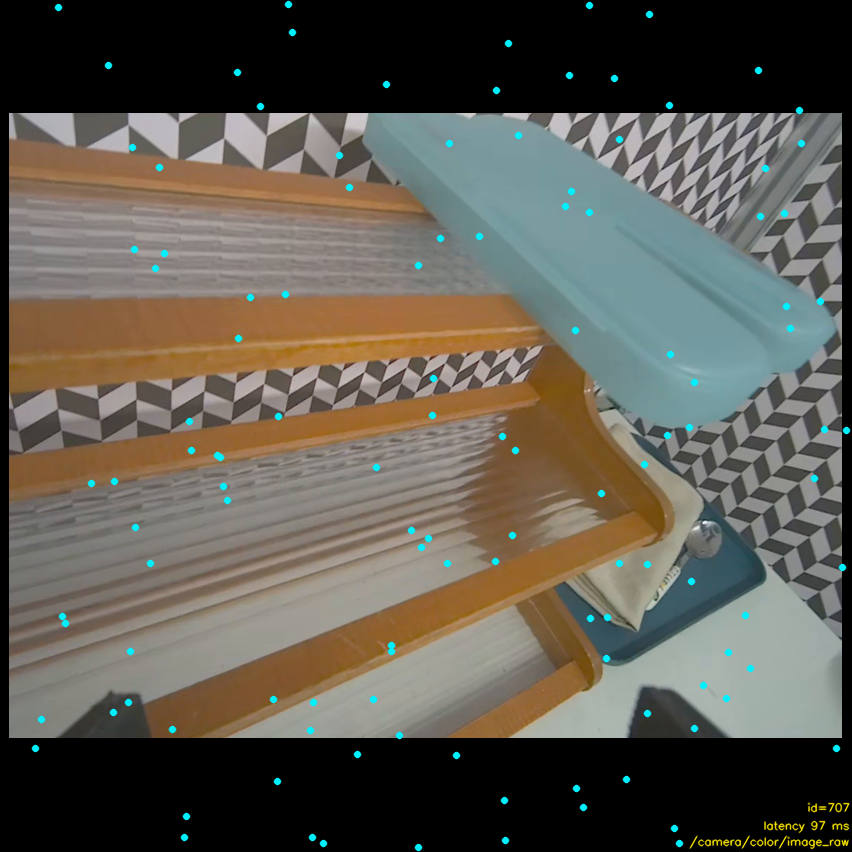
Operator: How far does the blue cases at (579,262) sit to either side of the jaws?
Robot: 8.1 cm right or so.
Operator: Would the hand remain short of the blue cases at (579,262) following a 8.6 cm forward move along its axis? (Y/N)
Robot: Y
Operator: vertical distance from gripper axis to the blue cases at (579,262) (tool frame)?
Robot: Estimate: 4.7 cm up.
